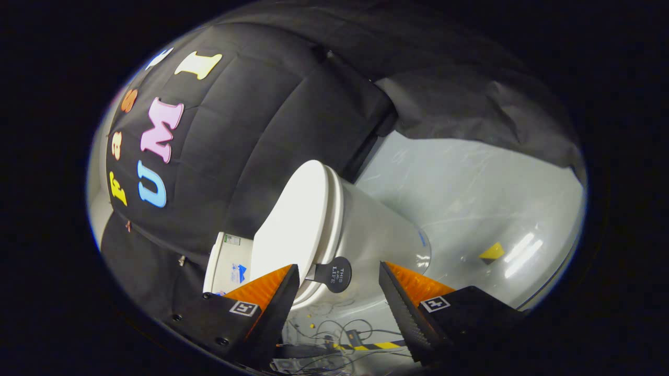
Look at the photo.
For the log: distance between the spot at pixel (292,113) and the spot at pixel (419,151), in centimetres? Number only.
67.5
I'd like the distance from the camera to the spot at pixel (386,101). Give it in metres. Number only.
0.871
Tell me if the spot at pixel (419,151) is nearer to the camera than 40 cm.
no
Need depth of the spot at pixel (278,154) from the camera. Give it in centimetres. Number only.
82.9
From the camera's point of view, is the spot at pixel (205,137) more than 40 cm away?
yes
